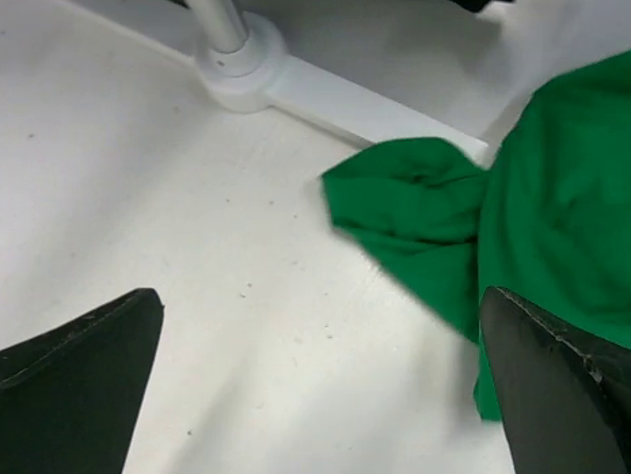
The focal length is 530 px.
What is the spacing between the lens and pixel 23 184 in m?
0.36

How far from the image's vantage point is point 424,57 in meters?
0.34

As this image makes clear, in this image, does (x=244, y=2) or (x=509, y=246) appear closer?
(x=509, y=246)

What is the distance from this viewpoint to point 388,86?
0.34 m

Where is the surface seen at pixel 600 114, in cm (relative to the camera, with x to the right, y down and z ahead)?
(16.4, -7.0, 29.7)

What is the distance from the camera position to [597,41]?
322 millimetres

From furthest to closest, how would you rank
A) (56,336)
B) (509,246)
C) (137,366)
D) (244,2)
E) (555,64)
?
(244,2) > (555,64) > (509,246) > (137,366) > (56,336)

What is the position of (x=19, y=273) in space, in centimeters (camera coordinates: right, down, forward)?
(-19.2, 2.4, 35.0)

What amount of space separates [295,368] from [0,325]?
19.4cm

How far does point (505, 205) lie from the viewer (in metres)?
0.29

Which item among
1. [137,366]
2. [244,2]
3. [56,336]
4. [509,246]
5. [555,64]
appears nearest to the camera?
[56,336]

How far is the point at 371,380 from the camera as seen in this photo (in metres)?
0.31

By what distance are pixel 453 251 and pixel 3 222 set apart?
0.29 metres

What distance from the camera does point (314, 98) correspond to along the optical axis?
0.32 meters

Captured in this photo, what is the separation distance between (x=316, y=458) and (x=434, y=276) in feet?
0.41

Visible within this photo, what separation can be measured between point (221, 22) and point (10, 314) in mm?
230

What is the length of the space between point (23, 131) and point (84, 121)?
0.145 ft

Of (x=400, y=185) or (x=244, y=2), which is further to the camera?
(x=244, y=2)

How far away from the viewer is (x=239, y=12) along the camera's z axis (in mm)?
286

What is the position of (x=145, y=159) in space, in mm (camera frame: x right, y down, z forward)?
(-110, -50, 351)

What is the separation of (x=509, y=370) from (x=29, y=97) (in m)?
0.37

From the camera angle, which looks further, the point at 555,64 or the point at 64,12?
the point at 64,12

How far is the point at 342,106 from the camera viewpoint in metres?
0.32
